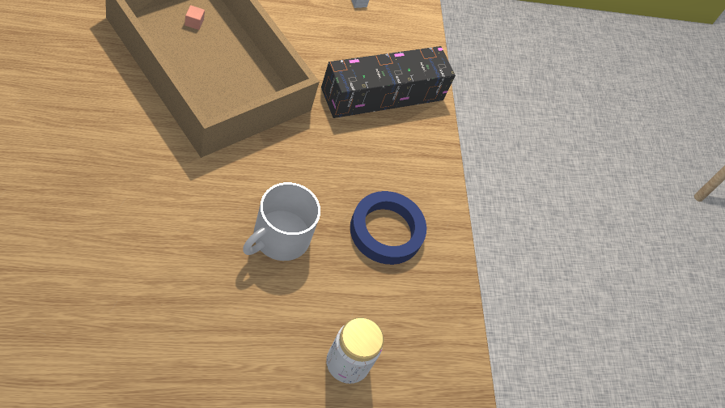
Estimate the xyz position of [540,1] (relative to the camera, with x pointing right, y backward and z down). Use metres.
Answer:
(0.556, -2.763, -0.634)

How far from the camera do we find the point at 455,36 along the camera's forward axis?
261.8 centimetres

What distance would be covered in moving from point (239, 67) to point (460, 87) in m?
1.208

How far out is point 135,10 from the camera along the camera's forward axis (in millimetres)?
1422

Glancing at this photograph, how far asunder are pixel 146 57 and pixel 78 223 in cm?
28.0

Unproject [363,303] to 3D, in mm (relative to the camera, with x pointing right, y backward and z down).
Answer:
(2, -1255, 141)

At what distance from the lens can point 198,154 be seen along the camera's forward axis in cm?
131.9

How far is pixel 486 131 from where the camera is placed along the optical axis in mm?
2457

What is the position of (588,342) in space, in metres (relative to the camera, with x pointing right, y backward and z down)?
(0.559, -2.182, 0.343)

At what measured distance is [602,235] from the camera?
7.746 feet

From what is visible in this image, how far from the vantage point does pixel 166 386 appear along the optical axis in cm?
113.1

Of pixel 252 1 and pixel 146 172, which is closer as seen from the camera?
pixel 146 172

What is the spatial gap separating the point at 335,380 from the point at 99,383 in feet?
0.997

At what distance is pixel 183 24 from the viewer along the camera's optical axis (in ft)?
4.714

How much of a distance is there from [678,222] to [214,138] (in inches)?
62.69

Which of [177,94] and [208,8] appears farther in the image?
[208,8]

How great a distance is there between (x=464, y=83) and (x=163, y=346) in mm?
1571

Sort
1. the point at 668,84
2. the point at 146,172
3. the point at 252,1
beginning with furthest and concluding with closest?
the point at 668,84, the point at 252,1, the point at 146,172

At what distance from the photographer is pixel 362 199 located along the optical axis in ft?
4.315

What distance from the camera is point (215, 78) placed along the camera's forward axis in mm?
1396

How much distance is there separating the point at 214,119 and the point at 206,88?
0.434 feet

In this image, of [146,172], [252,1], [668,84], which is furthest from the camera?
[668,84]

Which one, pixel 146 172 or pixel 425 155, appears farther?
pixel 425 155
